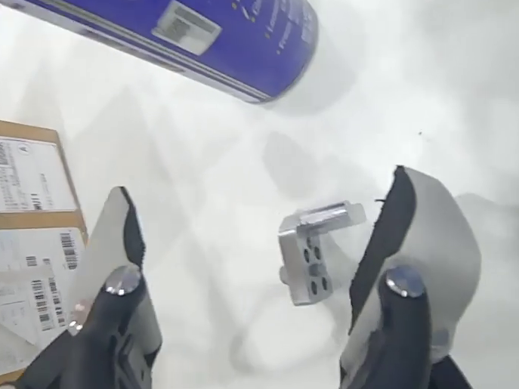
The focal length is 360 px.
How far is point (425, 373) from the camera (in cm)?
6.7
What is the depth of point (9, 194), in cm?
28.8
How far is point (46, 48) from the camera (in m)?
0.41
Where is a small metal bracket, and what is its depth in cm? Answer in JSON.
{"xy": [309, 256], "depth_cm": 16.4}
